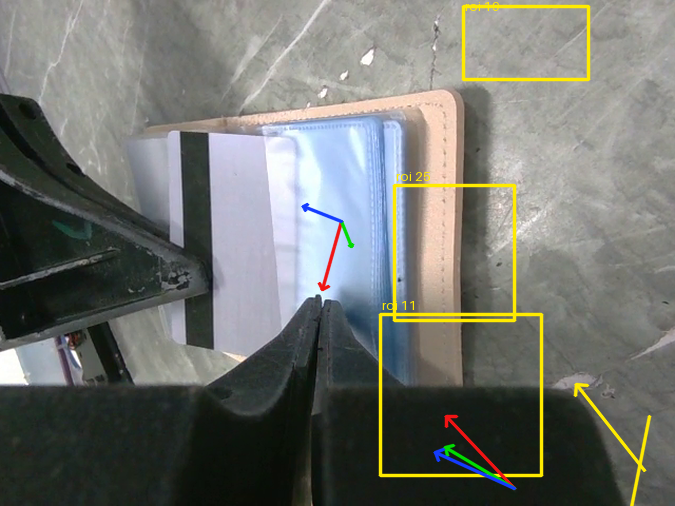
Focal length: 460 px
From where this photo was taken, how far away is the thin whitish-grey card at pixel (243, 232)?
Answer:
about 6.5 in
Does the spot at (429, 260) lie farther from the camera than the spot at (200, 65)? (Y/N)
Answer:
N
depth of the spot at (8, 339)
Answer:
about 6.7 in
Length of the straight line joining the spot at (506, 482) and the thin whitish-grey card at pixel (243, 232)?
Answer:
about 5.7 in
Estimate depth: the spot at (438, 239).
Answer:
about 4.7 in
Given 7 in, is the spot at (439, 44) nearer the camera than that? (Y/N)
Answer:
Y
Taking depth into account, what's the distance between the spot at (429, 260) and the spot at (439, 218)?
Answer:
about 0.5 in
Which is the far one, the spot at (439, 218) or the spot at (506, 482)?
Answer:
the spot at (439, 218)
